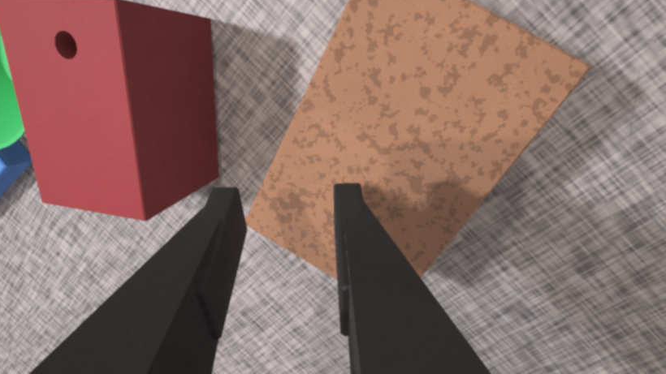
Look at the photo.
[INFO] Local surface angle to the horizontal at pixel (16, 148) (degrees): 90
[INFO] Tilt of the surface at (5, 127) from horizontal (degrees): 61
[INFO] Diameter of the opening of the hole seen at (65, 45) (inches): 0.4
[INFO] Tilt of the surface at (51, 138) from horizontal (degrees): 0
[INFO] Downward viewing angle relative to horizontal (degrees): 67
